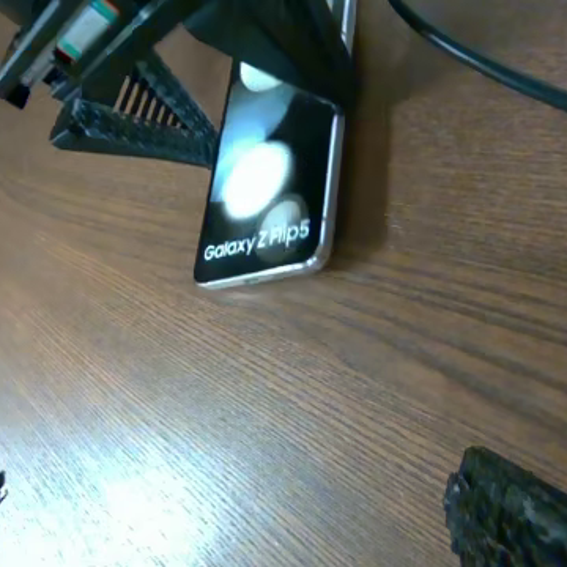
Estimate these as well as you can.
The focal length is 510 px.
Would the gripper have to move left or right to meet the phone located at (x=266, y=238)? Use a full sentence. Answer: With the gripper as reference, the phone sits to the right.
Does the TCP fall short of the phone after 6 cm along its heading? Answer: yes
